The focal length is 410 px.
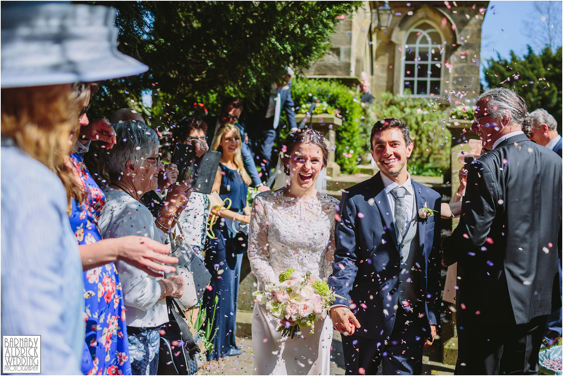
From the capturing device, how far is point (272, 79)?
5.18m

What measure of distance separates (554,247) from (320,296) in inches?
64.0

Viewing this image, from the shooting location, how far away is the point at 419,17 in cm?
1509

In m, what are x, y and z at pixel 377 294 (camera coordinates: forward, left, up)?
(2.79, -0.66, -0.73)

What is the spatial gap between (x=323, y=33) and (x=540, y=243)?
3789 millimetres

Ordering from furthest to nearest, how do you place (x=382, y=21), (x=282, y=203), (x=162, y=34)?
(x=382, y=21)
(x=162, y=34)
(x=282, y=203)

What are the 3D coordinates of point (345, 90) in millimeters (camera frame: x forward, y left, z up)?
(8883, -1385, 2121)

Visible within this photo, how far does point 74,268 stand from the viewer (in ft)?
3.86

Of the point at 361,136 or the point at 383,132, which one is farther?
the point at 361,136

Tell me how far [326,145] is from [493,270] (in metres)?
1.46

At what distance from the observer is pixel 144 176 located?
2.54 m

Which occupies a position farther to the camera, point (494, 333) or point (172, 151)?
point (172, 151)

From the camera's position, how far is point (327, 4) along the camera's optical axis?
205 inches

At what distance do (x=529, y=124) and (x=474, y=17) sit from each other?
44.4ft

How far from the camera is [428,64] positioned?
52.2 feet

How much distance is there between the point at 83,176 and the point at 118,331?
0.79m

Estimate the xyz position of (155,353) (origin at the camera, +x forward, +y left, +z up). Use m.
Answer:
(2.54, 0.78, -1.02)

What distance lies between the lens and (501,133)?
2.85 meters

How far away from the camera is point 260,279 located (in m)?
3.00

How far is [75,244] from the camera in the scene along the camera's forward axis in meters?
1.22

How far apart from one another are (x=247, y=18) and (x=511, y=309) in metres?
3.46

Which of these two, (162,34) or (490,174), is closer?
(490,174)

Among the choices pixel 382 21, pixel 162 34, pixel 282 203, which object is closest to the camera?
pixel 282 203
